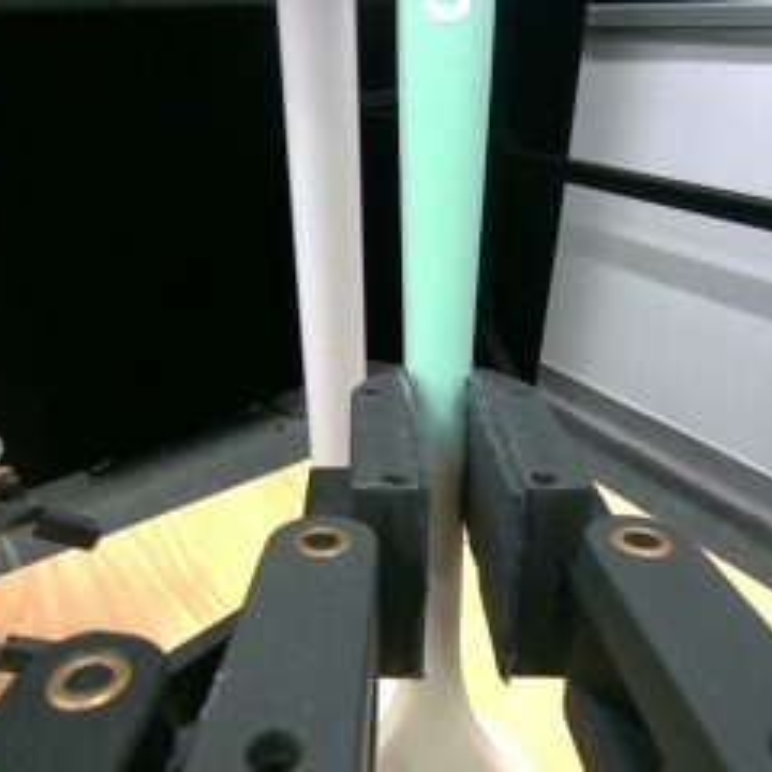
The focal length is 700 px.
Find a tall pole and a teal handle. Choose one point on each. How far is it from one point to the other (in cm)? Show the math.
Tall pole: pixel (320, 226), depth ≈ 18.5 cm
Teal handle: pixel (445, 194), depth ≈ 8.4 cm
Gap in the image plane ≈ 3.0 cm
Depth gap = 18.5 − 8.4 = 10.1 cm
Distance = √(gap in the image plane² + depth gap²) = √(3.0² + 10.1²) = 10.5 cm
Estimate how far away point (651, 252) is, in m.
1.58
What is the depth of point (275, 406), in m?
1.97
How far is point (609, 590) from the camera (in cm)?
6.4
